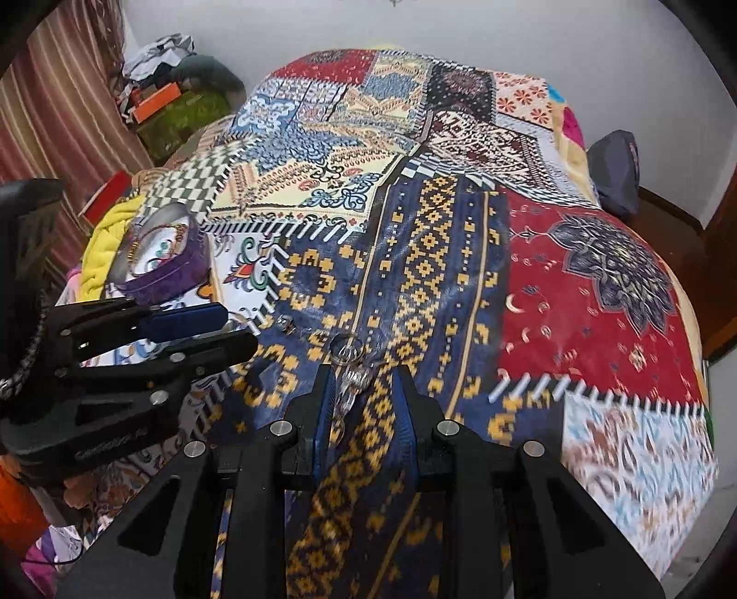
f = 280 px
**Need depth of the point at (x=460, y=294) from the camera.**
Estimated at 0.165 metres.

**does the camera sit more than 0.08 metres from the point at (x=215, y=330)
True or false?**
true

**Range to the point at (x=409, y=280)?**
It's 0.174 metres away.

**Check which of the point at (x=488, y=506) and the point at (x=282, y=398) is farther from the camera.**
It would be the point at (x=282, y=398).

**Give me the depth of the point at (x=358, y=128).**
0.330 metres, roughly.

